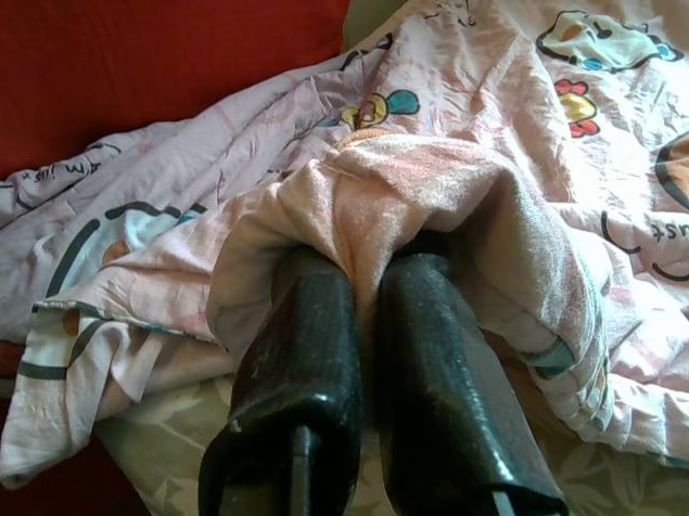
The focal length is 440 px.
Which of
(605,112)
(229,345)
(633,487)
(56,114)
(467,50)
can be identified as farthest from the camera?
(467,50)

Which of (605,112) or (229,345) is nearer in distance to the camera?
(229,345)

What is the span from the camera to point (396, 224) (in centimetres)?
7.8

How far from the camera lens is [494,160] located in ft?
0.29

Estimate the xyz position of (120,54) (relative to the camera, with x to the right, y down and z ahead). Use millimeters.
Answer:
(-228, -207, 431)

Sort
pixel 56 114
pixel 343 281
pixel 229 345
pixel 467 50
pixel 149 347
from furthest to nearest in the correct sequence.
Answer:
1. pixel 467 50
2. pixel 56 114
3. pixel 149 347
4. pixel 229 345
5. pixel 343 281

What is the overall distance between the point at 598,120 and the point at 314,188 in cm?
59.6

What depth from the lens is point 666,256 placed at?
373 mm

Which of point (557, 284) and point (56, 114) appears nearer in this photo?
point (557, 284)

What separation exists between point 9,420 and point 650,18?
1011mm

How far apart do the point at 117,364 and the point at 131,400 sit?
32 mm

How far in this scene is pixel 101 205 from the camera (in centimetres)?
42.6

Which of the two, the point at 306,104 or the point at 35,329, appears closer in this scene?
the point at 35,329

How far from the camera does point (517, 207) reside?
8.9 centimetres

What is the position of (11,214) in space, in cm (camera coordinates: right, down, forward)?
(-33.0, -4.3, 42.0)

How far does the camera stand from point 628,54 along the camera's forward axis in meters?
0.65

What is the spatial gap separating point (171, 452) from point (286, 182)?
34.3 centimetres

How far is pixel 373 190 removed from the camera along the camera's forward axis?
0.08 m

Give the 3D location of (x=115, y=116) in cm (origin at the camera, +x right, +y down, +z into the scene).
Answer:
(-26.3, -16.2, 48.7)

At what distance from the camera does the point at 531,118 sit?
55.0 centimetres

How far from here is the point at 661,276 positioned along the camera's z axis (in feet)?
1.23

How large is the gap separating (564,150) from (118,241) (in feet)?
1.63

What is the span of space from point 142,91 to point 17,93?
122 millimetres
